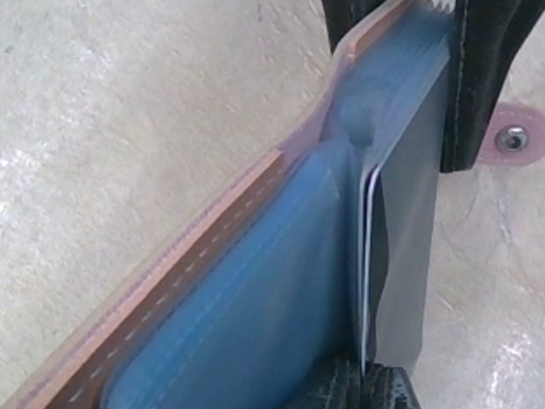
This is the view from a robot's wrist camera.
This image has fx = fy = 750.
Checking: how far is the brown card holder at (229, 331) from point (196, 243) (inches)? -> 0.4 in
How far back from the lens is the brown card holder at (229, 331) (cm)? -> 9.1 cm
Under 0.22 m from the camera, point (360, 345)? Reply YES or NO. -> YES
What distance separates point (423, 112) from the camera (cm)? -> 13.9 cm
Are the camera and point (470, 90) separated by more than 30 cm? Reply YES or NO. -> NO
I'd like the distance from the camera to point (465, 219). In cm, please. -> 24.9 cm
